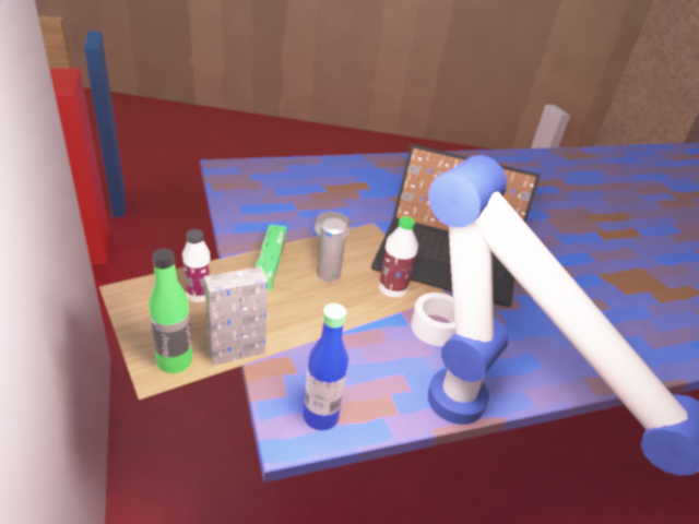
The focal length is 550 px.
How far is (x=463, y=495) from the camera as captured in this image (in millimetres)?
1648

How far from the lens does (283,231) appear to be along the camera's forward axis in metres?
1.248

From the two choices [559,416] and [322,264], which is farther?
[322,264]

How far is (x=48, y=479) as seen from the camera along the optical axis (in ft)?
3.094

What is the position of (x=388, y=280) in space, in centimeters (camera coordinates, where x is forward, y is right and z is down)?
(114.5, 8.1, 3.8)

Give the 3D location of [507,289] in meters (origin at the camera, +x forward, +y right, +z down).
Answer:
(1.211, 0.348, 0.061)

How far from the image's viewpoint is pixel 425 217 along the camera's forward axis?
1369 millimetres

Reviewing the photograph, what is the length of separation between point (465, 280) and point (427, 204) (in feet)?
1.942

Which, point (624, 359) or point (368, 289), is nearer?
point (624, 359)

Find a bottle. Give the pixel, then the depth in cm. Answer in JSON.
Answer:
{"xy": [399, 260], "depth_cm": 110.8}

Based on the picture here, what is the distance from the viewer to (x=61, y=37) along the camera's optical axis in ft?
7.681

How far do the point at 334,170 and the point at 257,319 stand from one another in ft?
2.481

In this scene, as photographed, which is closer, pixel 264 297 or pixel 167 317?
pixel 167 317

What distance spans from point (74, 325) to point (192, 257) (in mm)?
496

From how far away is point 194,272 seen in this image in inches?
40.90

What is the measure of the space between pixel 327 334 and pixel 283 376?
0.226 meters

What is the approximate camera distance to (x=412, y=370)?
1.005 metres

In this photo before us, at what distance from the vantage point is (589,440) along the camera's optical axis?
6.108 feet
